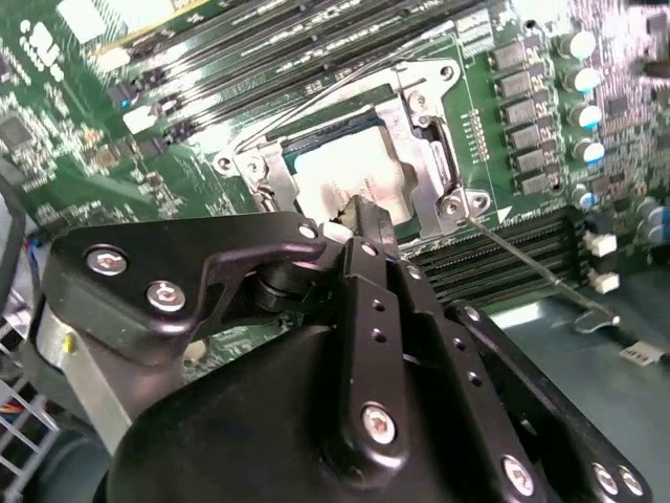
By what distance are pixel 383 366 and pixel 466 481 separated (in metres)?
0.023

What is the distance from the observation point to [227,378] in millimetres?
69

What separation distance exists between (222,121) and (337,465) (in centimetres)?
13.8

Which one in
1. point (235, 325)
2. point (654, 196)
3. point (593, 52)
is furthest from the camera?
point (654, 196)

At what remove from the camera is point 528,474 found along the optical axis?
6.8 centimetres

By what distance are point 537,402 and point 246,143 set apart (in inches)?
5.29

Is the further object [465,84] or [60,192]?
[60,192]

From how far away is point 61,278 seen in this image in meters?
0.069

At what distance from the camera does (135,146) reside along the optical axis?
171 millimetres

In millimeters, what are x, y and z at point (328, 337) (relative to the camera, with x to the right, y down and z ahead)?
(-1, 19, 89)

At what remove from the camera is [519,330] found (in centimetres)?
20.3

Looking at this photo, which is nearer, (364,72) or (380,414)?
(380,414)

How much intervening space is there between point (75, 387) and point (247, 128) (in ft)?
0.385

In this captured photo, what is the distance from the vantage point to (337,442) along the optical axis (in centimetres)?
6.2

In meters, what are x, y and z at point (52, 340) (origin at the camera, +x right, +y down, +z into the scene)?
(-0.052, 0.017, 0.075)

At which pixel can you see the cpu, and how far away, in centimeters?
(340,173), 16.7 centimeters

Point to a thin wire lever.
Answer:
[522,261]

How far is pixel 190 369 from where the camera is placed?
9.25 inches

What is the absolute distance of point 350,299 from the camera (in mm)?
94
